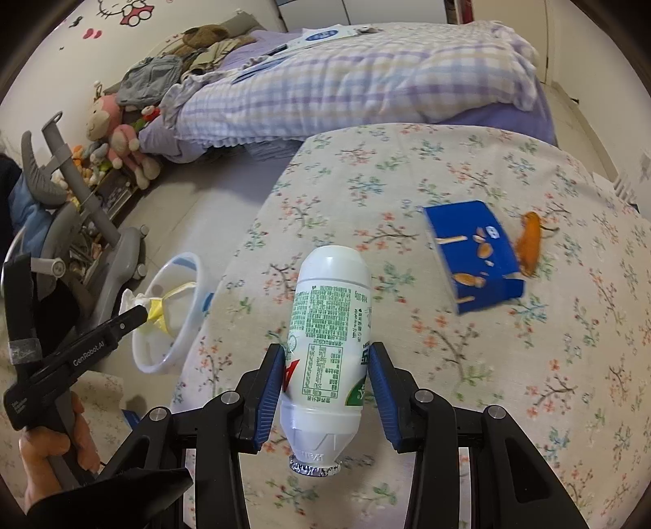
Seen from the camera, the spot at pixel (266, 479) lies at a depth of 6.2 in.
From the lens, the spot at pixel (523, 296) is about 6.8 in away.
Looking through the camera, the spot at pixel (223, 345) is about 9.1 in away.
The straight-line distance between the spot at pixel (266, 479) and the spot at pixel (223, 345) is 5.3 in.
